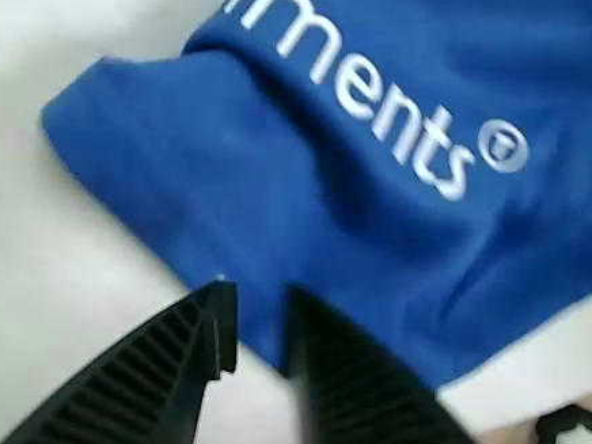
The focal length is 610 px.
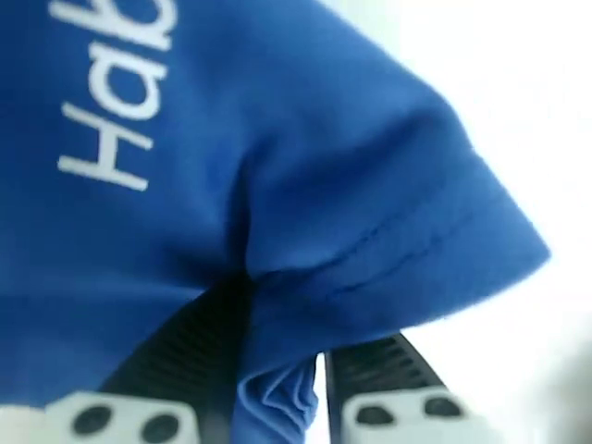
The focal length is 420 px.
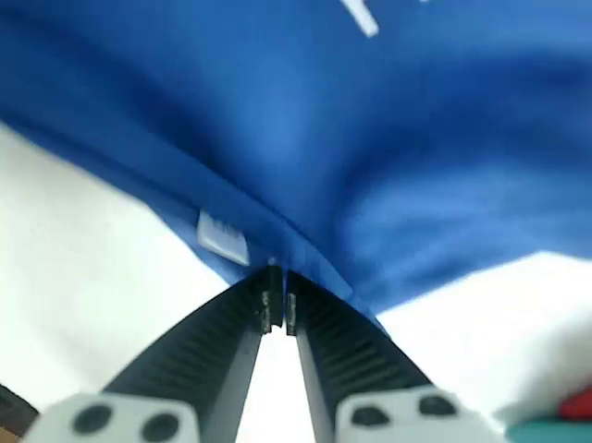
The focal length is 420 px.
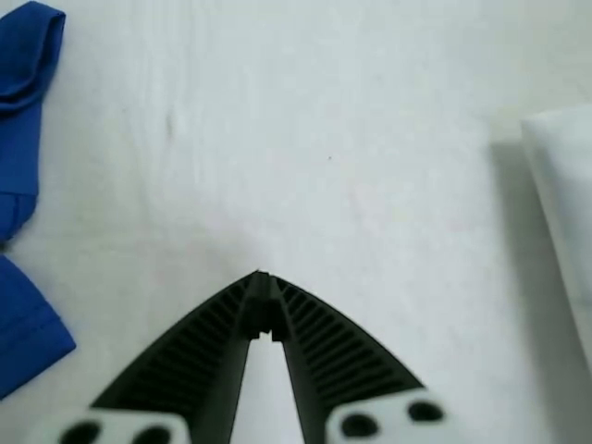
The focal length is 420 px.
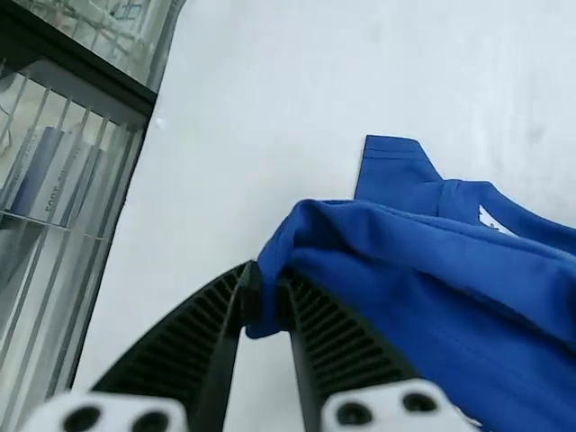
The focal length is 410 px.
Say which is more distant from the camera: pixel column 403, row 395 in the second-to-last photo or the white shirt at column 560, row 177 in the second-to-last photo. The white shirt at column 560, row 177 in the second-to-last photo is the farther one.
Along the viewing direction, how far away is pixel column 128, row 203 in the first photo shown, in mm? It's about 165 mm away.
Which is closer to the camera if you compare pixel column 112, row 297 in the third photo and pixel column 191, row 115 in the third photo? Pixel column 191, row 115 in the third photo, I think.
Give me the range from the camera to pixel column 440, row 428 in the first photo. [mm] Its depth is about 90 mm.
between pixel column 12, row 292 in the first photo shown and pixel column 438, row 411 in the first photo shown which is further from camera That would be pixel column 12, row 292 in the first photo shown.
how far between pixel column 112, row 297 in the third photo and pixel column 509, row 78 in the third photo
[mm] About 177 mm, straight-line.
